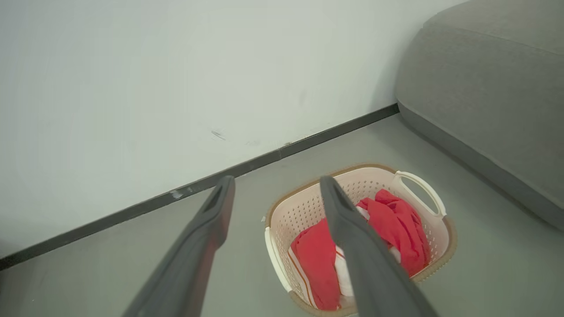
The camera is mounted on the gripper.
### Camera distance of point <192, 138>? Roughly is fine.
57 centimetres from the camera.

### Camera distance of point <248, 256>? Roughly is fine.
51 centimetres from the camera.

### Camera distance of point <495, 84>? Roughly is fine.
39 centimetres from the camera.

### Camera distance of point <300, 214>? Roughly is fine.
47 centimetres from the camera.

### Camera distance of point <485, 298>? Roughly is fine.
37 centimetres from the camera.

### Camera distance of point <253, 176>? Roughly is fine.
69 centimetres from the camera.

